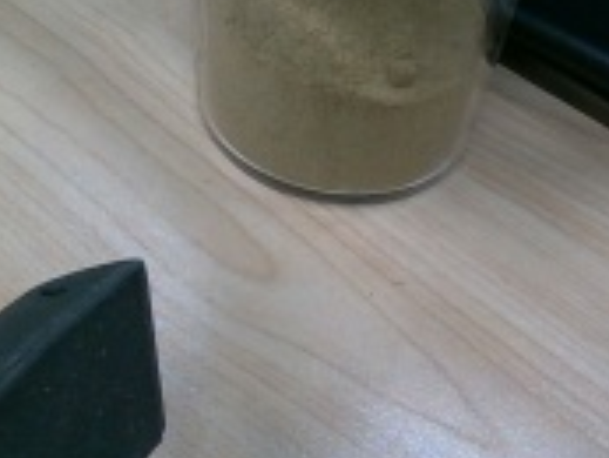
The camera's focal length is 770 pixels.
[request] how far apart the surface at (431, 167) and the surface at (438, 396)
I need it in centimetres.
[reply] Best guess: 3.4 centimetres.
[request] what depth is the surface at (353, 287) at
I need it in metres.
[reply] It's roughly 0.102 metres from the lens.
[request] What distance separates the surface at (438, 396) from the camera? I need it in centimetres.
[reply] Maybe 9.2 centimetres.
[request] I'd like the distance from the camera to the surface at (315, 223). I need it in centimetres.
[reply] Somewhere near 10.8 centimetres.
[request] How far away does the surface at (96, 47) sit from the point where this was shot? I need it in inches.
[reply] About 5.1 inches from the camera.
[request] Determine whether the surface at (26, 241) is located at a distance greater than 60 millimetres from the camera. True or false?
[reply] true
